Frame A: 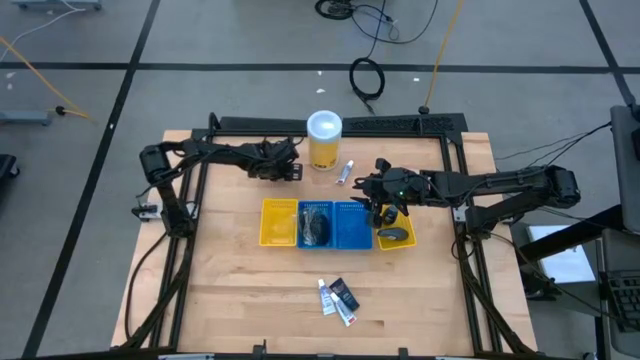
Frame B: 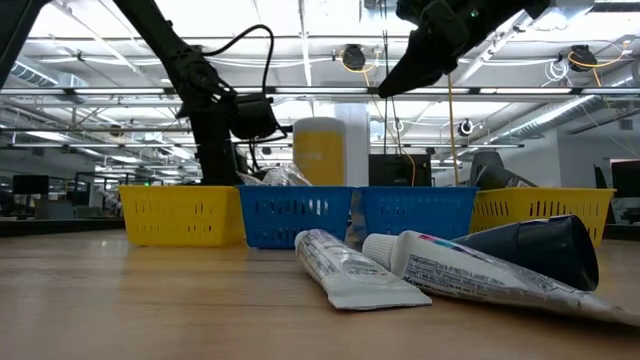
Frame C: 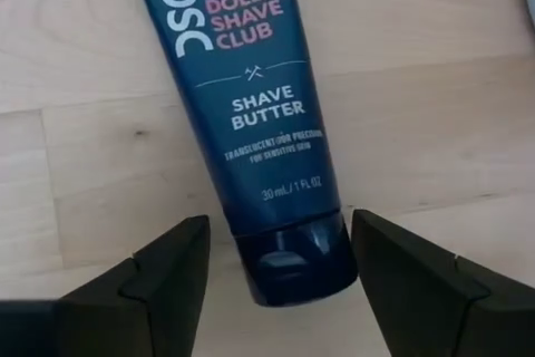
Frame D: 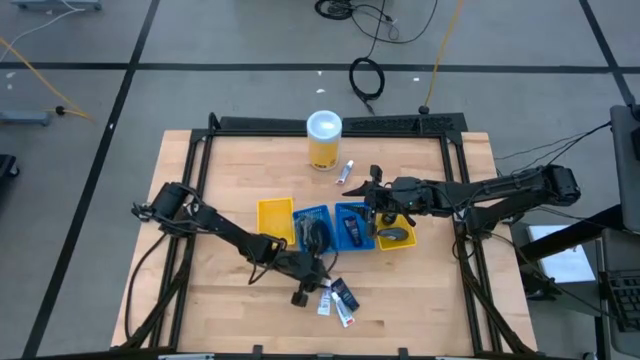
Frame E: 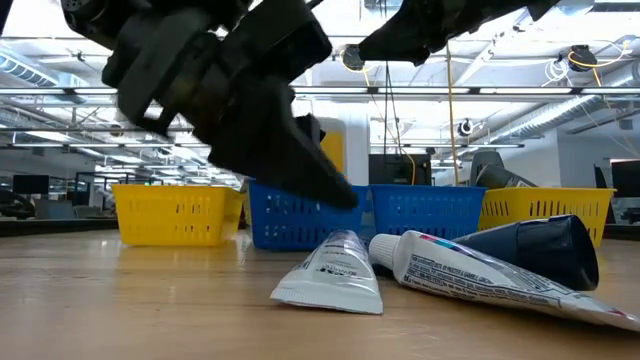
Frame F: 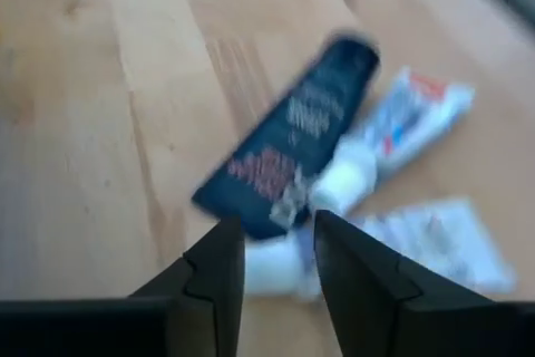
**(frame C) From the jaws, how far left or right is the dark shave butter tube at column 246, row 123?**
left by 0.9 cm

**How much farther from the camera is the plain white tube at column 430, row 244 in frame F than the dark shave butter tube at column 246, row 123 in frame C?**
5.6 cm

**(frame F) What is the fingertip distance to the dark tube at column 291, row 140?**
5.1 cm

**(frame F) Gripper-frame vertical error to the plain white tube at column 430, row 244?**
down by 2.0 cm

